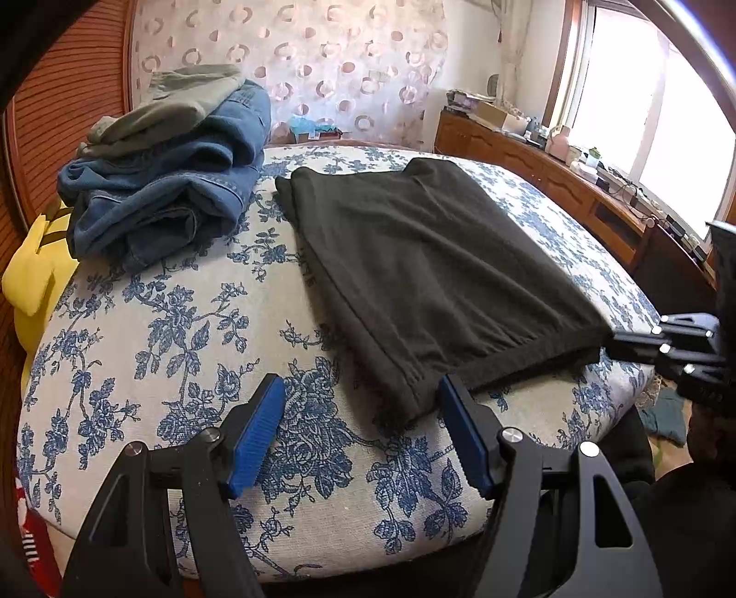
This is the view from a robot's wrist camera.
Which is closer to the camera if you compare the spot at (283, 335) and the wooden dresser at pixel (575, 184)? the spot at (283, 335)
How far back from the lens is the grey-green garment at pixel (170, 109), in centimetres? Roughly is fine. 13 cm
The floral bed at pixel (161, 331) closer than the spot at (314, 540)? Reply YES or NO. NO
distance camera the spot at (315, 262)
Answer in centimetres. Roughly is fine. 18 cm
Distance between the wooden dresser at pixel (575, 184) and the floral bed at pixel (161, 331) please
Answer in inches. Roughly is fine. 64 in
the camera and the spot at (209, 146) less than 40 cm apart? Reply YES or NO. YES
